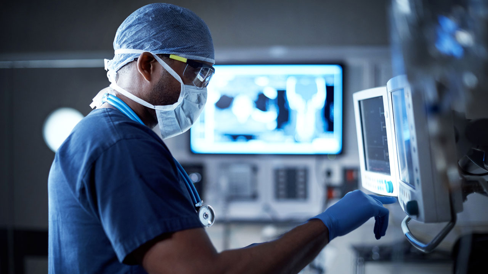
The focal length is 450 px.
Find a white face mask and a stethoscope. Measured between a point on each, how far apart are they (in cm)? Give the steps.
White face mask: pixel (169, 112), depth ≈ 103.5 cm
Stethoscope: pixel (190, 187), depth ≈ 98.1 cm
Gap in the image plane ≈ 17.4 cm
Depth gap = 103.5 - 98.1 = 5.4 cm
Distance = √(gap in the image plane² + depth gap²) = √(17.4² + 5.4²) = 18.2 cm
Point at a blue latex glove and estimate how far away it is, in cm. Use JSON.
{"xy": [356, 213], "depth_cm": 95.7}
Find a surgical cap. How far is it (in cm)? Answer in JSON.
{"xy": [163, 34], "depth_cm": 98.9}
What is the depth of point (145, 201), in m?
0.763
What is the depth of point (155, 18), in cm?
99.8
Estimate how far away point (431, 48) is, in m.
0.711
